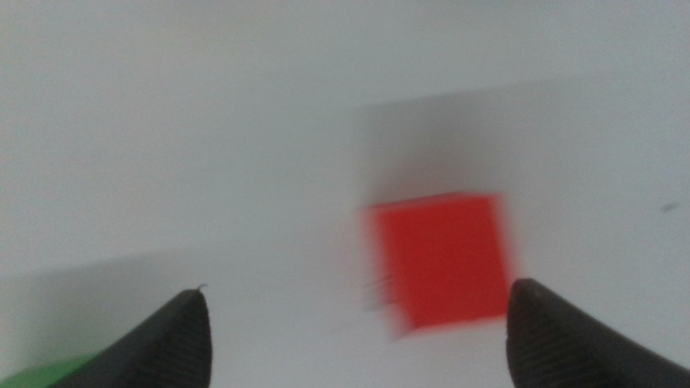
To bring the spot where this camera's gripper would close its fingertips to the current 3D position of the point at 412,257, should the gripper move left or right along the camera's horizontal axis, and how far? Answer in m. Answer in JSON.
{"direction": "right", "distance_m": 0.021}

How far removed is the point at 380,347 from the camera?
24.6 centimetres

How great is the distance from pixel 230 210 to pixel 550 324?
17.7 cm

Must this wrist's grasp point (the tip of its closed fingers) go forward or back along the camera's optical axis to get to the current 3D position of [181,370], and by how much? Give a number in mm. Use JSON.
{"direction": "back", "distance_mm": 21}

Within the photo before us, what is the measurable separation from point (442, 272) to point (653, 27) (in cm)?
16.4

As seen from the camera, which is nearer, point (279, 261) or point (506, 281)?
point (506, 281)

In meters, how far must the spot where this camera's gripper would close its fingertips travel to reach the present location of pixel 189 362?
0.04

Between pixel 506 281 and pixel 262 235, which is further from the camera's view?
pixel 262 235

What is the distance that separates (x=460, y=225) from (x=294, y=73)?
11.0cm

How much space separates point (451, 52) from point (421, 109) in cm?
3.1

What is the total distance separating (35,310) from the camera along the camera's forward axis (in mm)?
244

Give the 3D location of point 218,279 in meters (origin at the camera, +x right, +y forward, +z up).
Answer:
(-0.066, 0.244, -0.042)

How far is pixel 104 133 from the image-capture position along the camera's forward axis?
240 millimetres

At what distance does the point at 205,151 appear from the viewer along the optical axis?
0.789 ft

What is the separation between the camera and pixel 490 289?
7.64 inches

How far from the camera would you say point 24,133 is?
23.9cm

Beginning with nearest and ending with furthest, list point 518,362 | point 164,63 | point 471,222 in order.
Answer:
point 518,362
point 471,222
point 164,63

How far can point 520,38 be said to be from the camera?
237mm

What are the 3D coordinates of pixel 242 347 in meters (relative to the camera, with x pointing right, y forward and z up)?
(-0.054, 0.246, -0.076)

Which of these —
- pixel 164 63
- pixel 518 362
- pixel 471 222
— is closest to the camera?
pixel 518 362

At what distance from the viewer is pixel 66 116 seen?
0.24m

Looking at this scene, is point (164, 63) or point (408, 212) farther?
point (164, 63)

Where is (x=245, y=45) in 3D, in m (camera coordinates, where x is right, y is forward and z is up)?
(-0.051, 0.237, 0.073)

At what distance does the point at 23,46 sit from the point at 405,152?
0.19m

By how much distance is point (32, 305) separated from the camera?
0.800ft

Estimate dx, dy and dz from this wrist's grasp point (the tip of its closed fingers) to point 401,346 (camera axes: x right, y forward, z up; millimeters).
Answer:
(22, 127, -47)

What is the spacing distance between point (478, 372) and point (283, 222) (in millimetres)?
124
